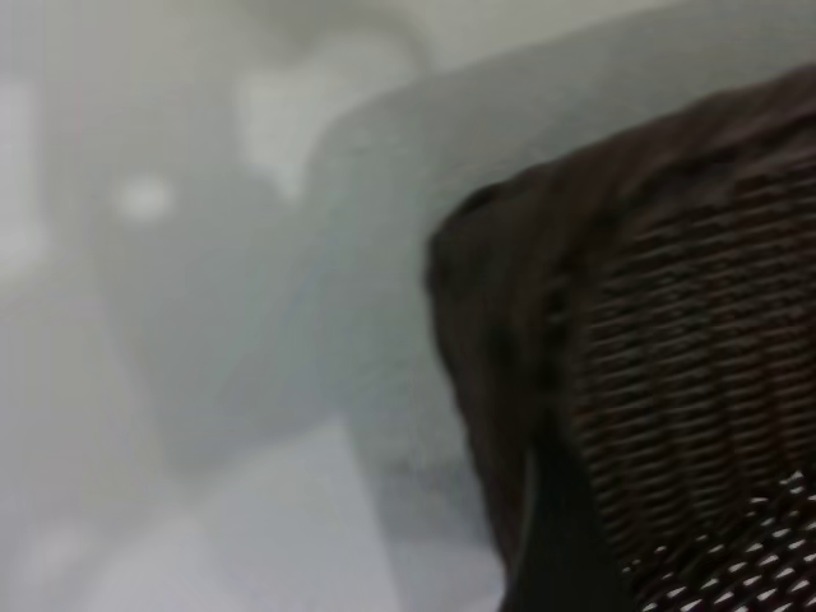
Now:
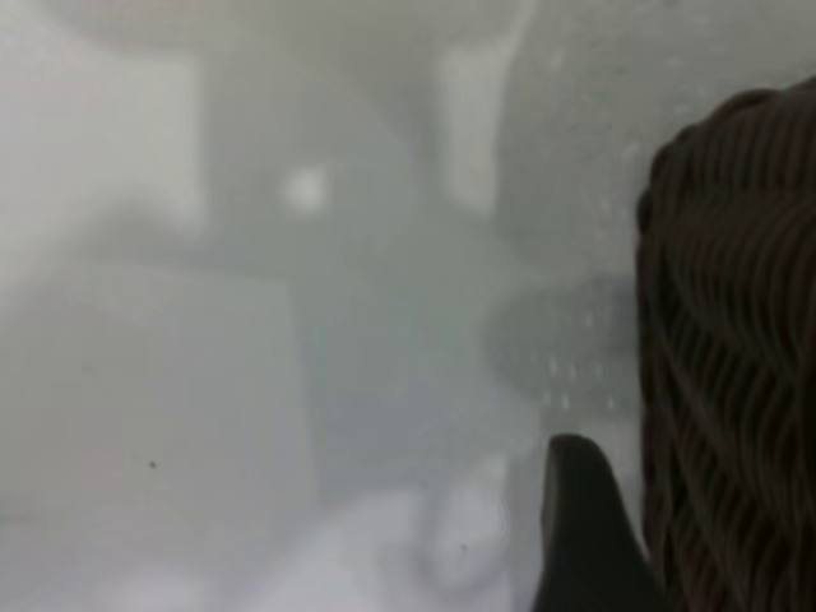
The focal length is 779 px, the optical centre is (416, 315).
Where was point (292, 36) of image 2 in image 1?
[55, 264]
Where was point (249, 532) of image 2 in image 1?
out of view
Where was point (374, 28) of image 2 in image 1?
[120, 239]
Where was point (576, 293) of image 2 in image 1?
[353, 384]
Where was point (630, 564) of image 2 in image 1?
on the gripper
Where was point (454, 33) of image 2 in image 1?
[188, 224]
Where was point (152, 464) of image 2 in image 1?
out of view
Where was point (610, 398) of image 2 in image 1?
[406, 453]
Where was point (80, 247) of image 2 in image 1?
out of view
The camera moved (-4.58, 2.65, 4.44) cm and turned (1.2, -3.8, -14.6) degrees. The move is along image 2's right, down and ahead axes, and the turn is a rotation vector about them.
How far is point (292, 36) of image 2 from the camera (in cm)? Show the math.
In image 1: (55, 264)
Lens distortion: small
With the camera's turn undone = (55, 264) rotated by (-1.2, 3.8, 14.6) degrees = (138, 201)
Parallax in y = 201 − 36 = 165 px
Pixels from centre = 201 − 315 = -114 px
Depth = (focal length × move down − pixels from centre × move ahead) ÷ parallax = (779 × 2.65 − (-114) × 4.44) ÷ 165 = (2064.35 − (-506.16)) ÷ 165 = 2570.51 ÷ 165 = 15.6 cm
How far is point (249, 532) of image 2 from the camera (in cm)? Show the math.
In image 1: out of view, so can't triangulate
Depth ≈ 17.8 cm
